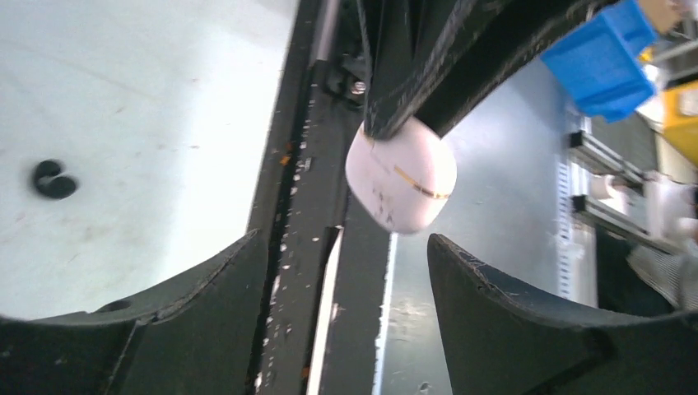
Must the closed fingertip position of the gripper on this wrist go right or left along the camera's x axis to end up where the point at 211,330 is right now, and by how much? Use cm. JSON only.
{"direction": "left", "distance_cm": 3.5}

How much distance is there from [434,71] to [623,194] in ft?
2.621

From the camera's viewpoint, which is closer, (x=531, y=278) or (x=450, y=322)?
(x=450, y=322)

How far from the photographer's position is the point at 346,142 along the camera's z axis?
1.221 feet

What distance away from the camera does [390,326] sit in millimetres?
368

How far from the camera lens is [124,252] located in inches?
10.04

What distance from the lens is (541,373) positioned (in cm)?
6.3

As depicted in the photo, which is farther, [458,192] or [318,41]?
[458,192]

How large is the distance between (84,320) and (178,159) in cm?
24.8

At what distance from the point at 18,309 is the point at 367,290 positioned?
0.266m

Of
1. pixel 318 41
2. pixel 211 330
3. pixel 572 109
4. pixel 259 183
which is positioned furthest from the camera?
pixel 572 109

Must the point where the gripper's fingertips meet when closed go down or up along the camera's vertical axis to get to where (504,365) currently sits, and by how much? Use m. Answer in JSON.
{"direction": "down", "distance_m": 0.019}

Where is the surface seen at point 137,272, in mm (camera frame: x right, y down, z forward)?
(-157, 55, 257)

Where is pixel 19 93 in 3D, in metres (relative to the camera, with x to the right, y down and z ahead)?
(-0.224, -0.071, 0.236)

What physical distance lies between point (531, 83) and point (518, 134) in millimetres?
116

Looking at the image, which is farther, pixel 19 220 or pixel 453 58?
pixel 19 220

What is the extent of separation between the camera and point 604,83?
0.608 metres

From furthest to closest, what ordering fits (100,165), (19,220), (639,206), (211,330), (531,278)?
(639,206)
(531,278)
(100,165)
(19,220)
(211,330)

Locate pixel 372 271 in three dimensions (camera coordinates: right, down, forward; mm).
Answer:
(22, 75, 366)

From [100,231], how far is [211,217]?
76 mm

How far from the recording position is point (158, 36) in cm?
29.0

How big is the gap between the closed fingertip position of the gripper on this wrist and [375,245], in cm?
22.8

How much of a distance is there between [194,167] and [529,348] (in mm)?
282

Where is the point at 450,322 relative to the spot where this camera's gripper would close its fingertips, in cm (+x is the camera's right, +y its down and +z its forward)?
(3.5, 2.3, -3.4)

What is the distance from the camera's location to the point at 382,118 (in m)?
0.136

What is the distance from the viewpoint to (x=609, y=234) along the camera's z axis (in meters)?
0.716

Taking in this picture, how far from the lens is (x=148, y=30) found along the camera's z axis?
0.286 m
